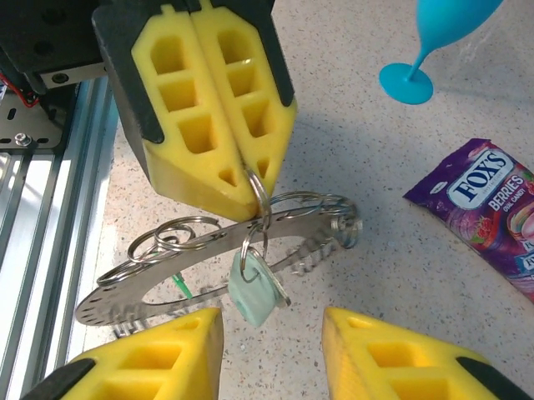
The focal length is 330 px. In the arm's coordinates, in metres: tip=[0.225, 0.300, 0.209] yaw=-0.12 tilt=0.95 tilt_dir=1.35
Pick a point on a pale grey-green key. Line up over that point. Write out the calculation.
Pale grey-green key: at (252, 297)
Where the gripper would land: (242, 357)
Gap right in the image ≈ -0.005 m (measured in the arm's xy plane; from this camera angle, the point appears right of the landing spot)
Gap up in the image ≈ 0.014 m
Image right, in the arm's axes = (cos(yaw), sin(yaw)) = (cos(-0.12), sin(-0.12)) = (0.993, -0.120)
Image up, in the arm's axes = (-sin(yaw), cos(yaw)) = (0.120, 0.993)
Move = gap right * image right + gap up * image up = -0.005 * (0.993, -0.120) + 0.014 * (0.120, 0.993) = (-0.003, 0.015) m
New position = tip + move = (0.225, 0.300) + (-0.003, 0.015) = (0.222, 0.315) m
Length of the move = sqrt((-0.003)^2 + 0.015^2) = 0.015 m
Lined up already (within 0.02 m)? 0.015 < 0.02, so yes
